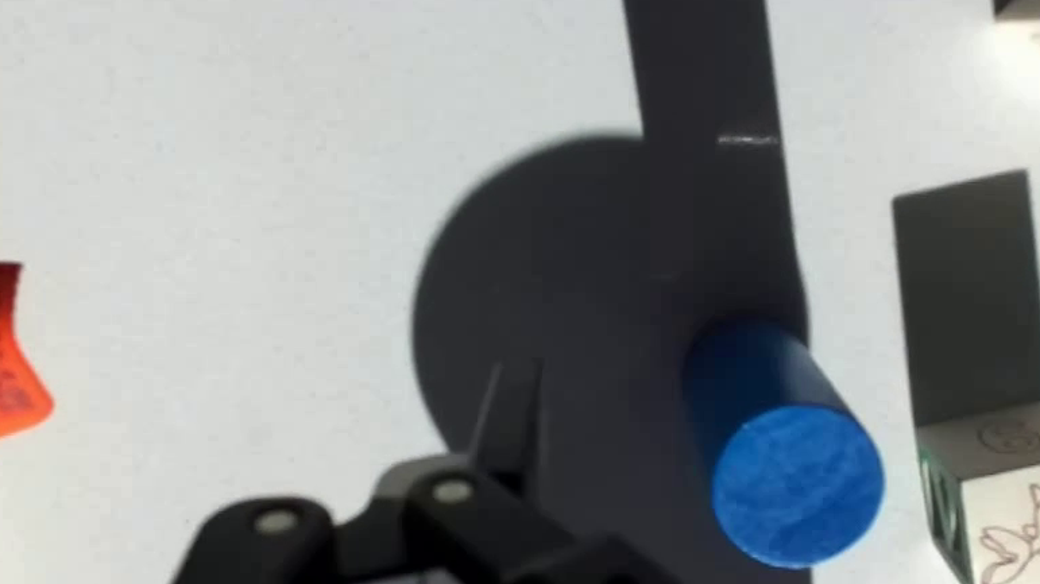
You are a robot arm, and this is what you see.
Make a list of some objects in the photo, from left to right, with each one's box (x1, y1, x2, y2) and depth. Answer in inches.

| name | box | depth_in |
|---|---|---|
| blue cylinder | [683, 318, 885, 568] | 6.4 |
| blue round object | [711, 406, 885, 568] | 6.4 |

